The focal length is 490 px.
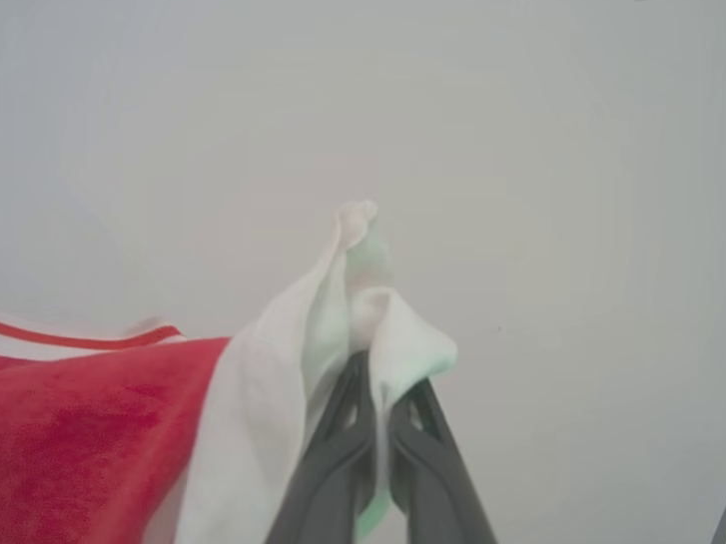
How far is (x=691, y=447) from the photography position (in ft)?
1.345

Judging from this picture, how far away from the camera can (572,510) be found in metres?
0.416

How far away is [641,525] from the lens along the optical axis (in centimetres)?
41.7

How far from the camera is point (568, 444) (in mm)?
405

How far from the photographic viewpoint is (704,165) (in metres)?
0.354

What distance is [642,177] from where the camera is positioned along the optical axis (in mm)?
360

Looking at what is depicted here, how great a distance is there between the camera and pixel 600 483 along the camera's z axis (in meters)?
0.409

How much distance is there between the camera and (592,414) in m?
0.404

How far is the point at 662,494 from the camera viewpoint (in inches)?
16.17
